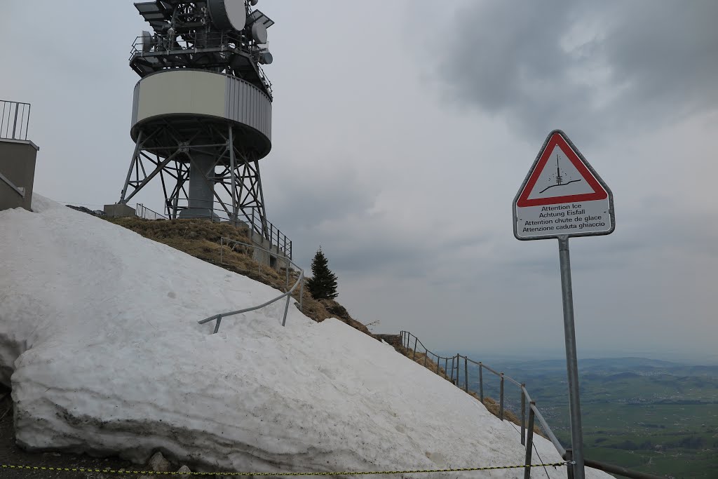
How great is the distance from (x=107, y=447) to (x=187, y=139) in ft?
102

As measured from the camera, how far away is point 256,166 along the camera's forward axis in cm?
3634

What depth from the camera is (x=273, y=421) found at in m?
6.12

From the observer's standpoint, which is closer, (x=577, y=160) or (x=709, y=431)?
(x=577, y=160)

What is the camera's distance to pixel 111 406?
578cm

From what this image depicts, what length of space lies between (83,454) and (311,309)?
327 inches

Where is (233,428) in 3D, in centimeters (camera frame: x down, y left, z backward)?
(233, 156, -582)

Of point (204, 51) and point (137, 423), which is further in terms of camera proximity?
point (204, 51)

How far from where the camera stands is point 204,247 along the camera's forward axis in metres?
19.9

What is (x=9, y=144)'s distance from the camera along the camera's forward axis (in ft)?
36.1

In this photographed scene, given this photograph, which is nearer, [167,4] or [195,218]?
[195,218]

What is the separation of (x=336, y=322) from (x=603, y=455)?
31216mm

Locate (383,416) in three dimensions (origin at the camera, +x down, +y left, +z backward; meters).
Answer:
(2.92, -0.41, -7.75)

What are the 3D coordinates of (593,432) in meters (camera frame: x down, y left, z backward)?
(26.50, -32.24, -64.75)

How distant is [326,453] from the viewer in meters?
6.07

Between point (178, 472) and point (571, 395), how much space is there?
4289 millimetres

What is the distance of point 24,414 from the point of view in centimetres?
570

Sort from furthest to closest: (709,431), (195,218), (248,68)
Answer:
(709,431) → (248,68) → (195,218)

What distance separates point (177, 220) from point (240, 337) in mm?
19130

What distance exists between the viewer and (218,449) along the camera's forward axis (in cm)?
566

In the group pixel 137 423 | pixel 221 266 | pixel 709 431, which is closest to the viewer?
pixel 137 423

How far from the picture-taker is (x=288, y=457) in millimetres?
5836

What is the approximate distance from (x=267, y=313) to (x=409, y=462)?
184 inches
